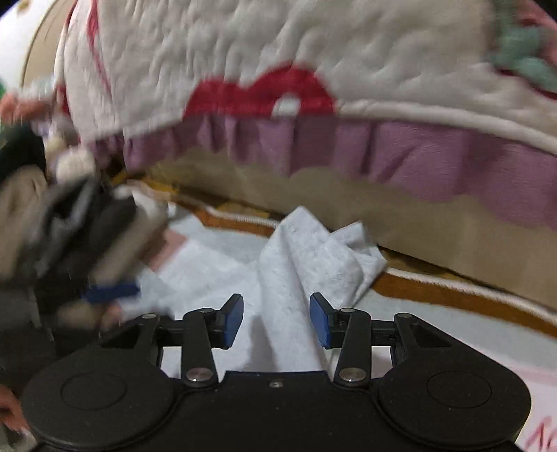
**does the spot at x=309, y=427 sit further than 9 centimetres away from the lens
A) Yes B) No**
B

**does the spot at x=143, y=152 sit further than 10 centimetres away from the lens
A) No B) Yes**
B

**does the spot at x=194, y=95 sit further than 10 centimetres away from the lens
A) Yes B) No**
A

